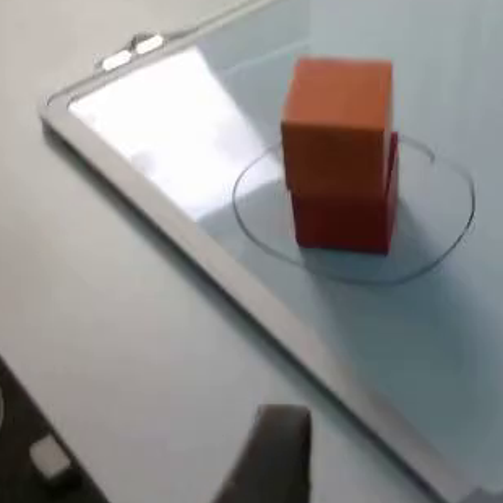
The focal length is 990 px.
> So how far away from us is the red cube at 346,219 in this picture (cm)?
50.4 cm
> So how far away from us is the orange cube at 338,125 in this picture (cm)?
45.4 cm
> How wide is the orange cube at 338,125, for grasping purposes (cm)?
5.1 cm
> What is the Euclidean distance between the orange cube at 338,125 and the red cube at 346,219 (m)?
0.067 m
